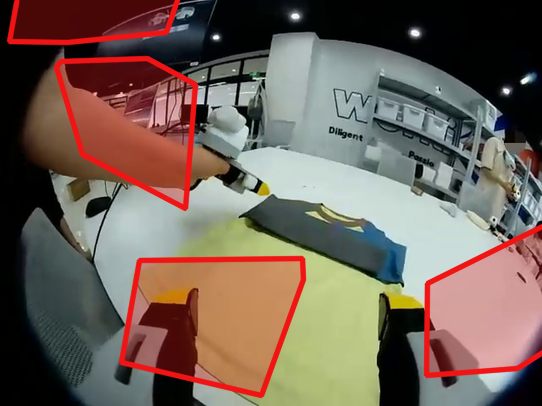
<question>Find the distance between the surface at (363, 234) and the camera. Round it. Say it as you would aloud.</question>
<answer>Thirty-seven centimetres.</answer>
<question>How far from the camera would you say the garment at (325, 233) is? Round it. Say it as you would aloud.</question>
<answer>Thirty-six centimetres.</answer>
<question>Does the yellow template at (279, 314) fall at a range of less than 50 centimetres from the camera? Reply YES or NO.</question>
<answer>YES.</answer>
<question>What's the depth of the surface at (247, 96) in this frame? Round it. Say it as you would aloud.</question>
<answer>Three hundred fourteen centimetres.</answer>
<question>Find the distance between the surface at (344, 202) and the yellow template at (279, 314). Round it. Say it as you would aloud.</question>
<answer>Forty-one centimetres.</answer>
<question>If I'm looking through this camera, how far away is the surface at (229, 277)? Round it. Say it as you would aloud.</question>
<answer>Twenty-four centimetres.</answer>
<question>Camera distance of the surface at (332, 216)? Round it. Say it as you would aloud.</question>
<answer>Forty-two centimetres.</answer>
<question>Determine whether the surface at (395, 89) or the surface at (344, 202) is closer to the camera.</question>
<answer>The surface at (344, 202).</answer>
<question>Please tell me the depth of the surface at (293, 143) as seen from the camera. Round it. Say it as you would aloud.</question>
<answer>Two hundred forty centimetres.</answer>
